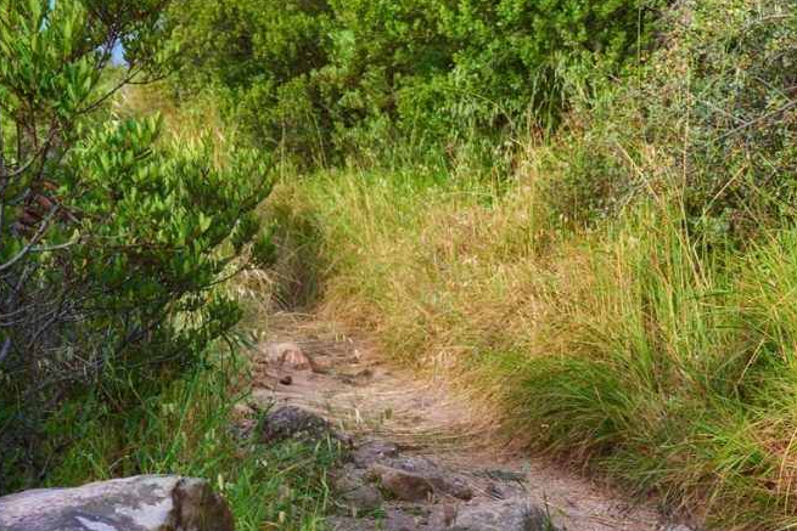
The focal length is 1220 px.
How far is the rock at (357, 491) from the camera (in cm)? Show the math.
Edge pixels: (331, 493), (382, 493)
True size ≈ 21.1 cm
Size in pixels = 382 − 331 = 51 px
Depth = focal length × true size ÷ size in pixels = 1220 × 21.1 ÷ 51 = 504.7 cm
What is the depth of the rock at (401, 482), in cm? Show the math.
Edge pixels: (368, 474), (433, 492)
True size ≈ 29.1 cm
Size in pixels = √((433 − 368)² + (492 − 474)²) = 67 px
Depth = focal length × true size ÷ size in pixels = 1220 × 29.1 ÷ 67 = 529.9 cm
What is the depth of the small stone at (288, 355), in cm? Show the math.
Edge pixels: (258, 354), (313, 359)
True size ≈ 35.4 cm
Size in pixels = √((313 − 258)² + (359 − 354)²) = 55 px
Depth = focal length × true size ÷ size in pixels = 1220 × 35.4 ÷ 55 = 785.2 cm
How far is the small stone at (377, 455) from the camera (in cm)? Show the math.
Edge pixels: (349, 457), (398, 449)
True size ≈ 23.2 cm
Size in pixels = √((398 − 349)² + (457 − 449)²) = 50 px
Depth = focal length × true size ÷ size in pixels = 1220 × 23.2 ÷ 50 = 566.1 cm
